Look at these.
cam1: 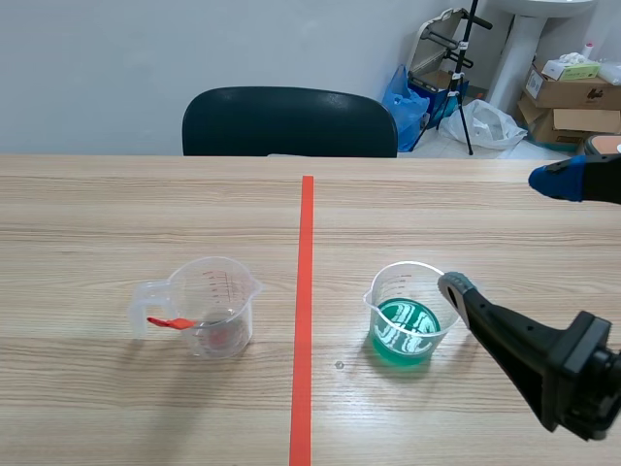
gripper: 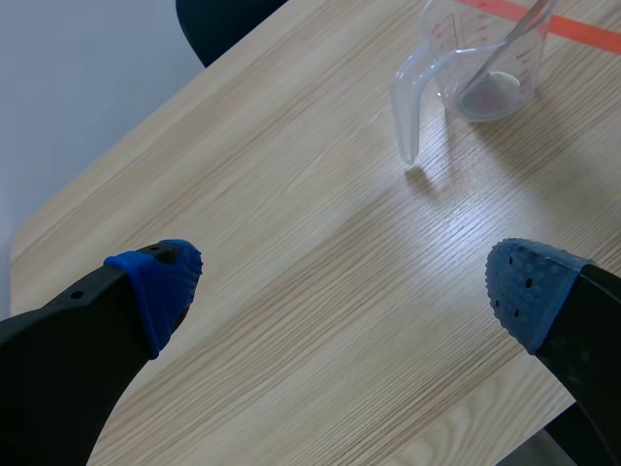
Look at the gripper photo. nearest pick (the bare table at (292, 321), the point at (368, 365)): the point at (368, 365)
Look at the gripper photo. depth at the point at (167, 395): 32.2 cm
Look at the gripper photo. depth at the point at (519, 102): 29.8 cm
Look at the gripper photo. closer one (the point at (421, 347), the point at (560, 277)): the point at (560, 277)
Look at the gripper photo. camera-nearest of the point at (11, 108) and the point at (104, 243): the point at (104, 243)
